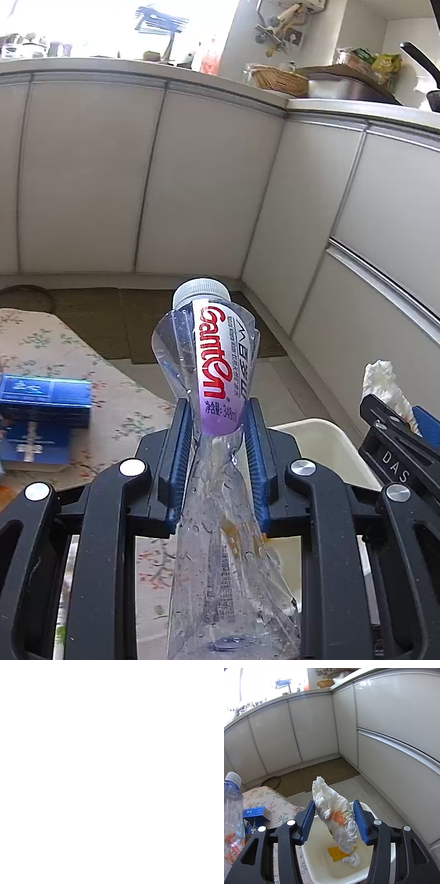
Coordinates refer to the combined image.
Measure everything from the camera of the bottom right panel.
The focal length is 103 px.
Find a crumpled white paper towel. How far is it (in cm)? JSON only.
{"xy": [334, 809], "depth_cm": 10.4}
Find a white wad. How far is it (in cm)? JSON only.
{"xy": [353, 861], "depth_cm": 31.8}
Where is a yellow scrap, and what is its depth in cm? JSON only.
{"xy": [336, 853], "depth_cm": 36.1}
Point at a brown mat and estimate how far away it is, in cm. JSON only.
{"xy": [328, 770], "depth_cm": 95.9}
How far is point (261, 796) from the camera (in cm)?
39.1
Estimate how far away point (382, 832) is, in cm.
6.2
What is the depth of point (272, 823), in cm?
27.7
